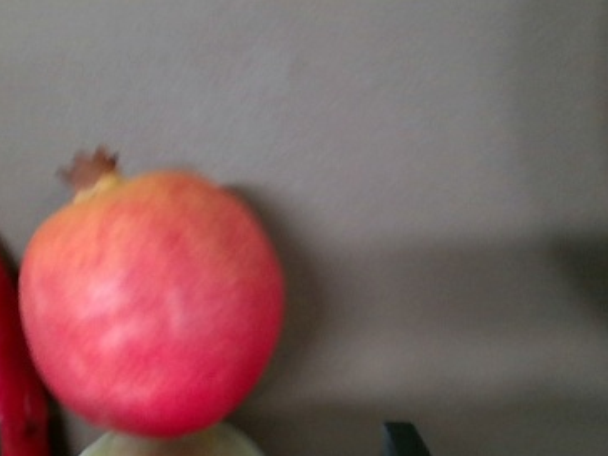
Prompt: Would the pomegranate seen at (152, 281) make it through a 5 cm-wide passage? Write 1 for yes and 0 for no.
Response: 0

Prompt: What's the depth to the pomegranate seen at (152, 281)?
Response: approx. 170 mm

